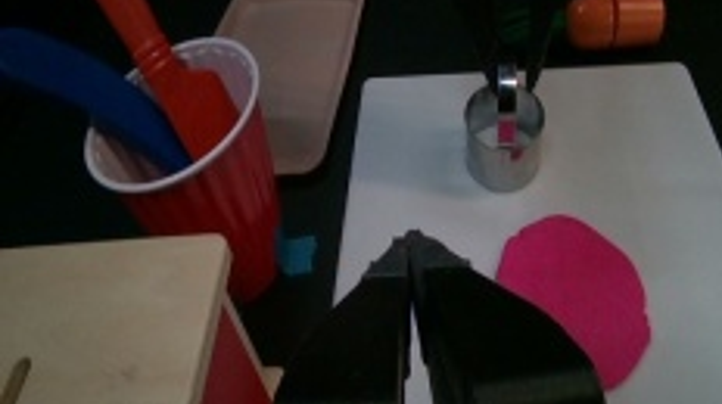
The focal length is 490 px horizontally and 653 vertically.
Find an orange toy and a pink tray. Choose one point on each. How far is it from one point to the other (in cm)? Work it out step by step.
Orange toy: pixel (620, 20), depth: about 36.7 cm
Pink tray: pixel (297, 45), depth: about 45.1 cm
Difference across the image: about 26.3 cm
Depth difference = 45.1 - 36.7 = 8.4 cm
Distance = sqrt(difference across the image^2 + depth difference^2) = sqrt(26.3^2 + 8.4^2) = 27.6 cm
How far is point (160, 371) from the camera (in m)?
0.175
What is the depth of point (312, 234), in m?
0.333
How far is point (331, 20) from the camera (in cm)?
46.5
